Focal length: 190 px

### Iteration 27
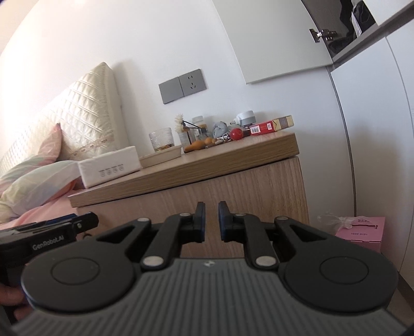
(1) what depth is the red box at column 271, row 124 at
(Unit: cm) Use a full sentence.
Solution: Measured from the camera, the red box at column 271, row 124 is 33.6 cm away.
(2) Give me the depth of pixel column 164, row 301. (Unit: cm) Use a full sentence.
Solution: Looking through the camera, pixel column 164, row 301 is about 3.8 cm away.

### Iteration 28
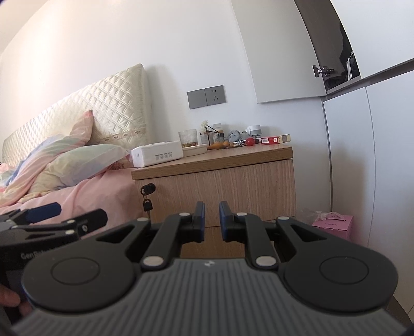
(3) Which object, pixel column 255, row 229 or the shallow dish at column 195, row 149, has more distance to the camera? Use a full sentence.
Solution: From the camera's viewpoint, the farther of pixel column 255, row 229 and the shallow dish at column 195, row 149 is the shallow dish at column 195, row 149.
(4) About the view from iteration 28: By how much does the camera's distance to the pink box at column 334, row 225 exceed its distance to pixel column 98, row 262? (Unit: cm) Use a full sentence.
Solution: The depth gap between pixel column 98, row 262 and the farther pink box at column 334, row 225 is 54.8 cm.

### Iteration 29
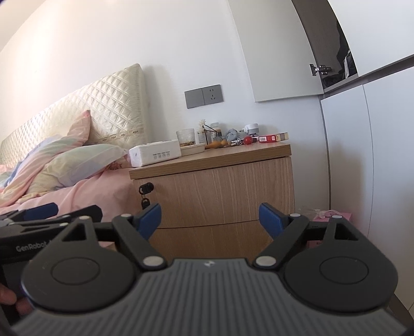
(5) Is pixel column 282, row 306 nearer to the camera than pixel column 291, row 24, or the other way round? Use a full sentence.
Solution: Of pixel column 291, row 24 and pixel column 282, row 306, the camera is closer to pixel column 282, row 306.
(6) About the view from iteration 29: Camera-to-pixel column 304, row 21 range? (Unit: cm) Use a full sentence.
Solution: From the look of it, pixel column 304, row 21 is 72.0 cm from the camera.
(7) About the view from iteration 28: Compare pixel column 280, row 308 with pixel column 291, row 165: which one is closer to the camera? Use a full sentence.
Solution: Of the two, pixel column 280, row 308 and pixel column 291, row 165, the one nearest the camera is pixel column 280, row 308.
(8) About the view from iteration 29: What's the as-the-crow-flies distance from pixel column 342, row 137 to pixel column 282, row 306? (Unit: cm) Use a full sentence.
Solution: Pixel column 342, row 137 and pixel column 282, row 306 are 82.8 cm apart.
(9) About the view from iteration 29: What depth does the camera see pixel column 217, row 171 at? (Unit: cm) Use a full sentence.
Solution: The distance from the camera to pixel column 217, row 171 is 44.6 cm.
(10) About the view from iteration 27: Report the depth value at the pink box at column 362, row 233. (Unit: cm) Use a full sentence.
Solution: The pink box at column 362, row 233 appears at a camera distance of 39.2 cm.
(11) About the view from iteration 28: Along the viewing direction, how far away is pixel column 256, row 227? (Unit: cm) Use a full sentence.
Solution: The camera sees pixel column 256, row 227 at a depth of 8.3 cm.
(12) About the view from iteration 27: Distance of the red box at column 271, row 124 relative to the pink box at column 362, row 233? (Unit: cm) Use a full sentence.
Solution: The vector from the pink box at column 362, row 233 to the red box at column 271, row 124 has a length of 42.7 cm.
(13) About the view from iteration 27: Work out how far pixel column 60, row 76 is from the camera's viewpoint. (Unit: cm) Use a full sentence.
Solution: Along the camera's viewing axis, pixel column 60, row 76 is 77.7 cm out.
